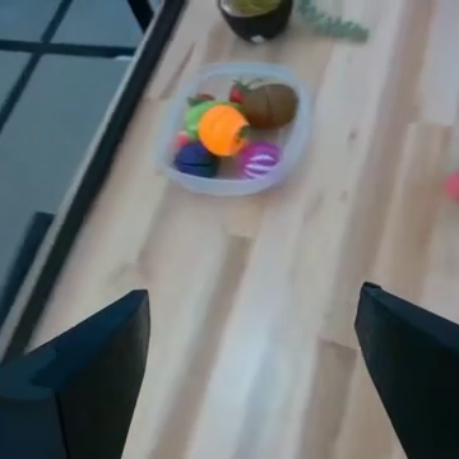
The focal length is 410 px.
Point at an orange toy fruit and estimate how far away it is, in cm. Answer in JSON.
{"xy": [223, 128], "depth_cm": 43.9}
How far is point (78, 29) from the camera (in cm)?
204.8
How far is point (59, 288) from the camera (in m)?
0.513
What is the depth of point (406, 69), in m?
0.490
